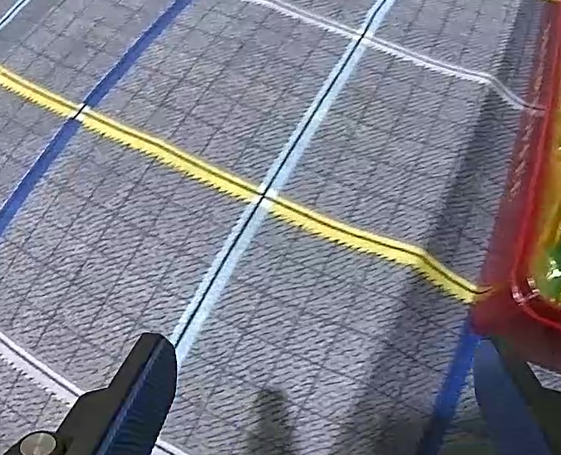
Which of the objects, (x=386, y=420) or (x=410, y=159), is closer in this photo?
(x=386, y=420)

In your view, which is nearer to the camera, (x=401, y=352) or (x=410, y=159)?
(x=401, y=352)

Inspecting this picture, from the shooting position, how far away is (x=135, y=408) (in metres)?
0.091

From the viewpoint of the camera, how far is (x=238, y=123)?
0.762ft

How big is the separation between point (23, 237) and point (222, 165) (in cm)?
9.5

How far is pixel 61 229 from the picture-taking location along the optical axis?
0.686ft

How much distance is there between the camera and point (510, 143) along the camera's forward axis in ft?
0.756

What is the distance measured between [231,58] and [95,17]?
92 millimetres

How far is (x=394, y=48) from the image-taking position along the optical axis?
25.4 centimetres

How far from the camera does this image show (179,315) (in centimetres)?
19.5

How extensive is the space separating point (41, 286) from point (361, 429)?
0.458ft

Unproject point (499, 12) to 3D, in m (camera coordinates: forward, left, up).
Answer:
(0.270, -0.131, 0.131)

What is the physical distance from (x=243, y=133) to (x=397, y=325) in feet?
0.356

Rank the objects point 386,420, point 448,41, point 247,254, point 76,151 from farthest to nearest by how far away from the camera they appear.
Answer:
point 448,41 > point 76,151 > point 247,254 > point 386,420

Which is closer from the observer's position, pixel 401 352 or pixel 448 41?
pixel 401 352

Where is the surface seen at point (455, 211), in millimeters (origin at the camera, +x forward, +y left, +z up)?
(212, -75, 7)

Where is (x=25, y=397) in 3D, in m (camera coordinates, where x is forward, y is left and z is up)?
(0.178, 0.102, -0.068)

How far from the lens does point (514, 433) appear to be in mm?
85

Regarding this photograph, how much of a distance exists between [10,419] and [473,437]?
7.11 inches

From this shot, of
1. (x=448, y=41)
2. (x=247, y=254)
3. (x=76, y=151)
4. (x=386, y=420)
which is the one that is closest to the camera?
(x=386, y=420)

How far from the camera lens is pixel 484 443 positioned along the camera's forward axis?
172 mm

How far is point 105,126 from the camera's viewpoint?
232mm

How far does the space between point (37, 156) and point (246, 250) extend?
0.113 metres
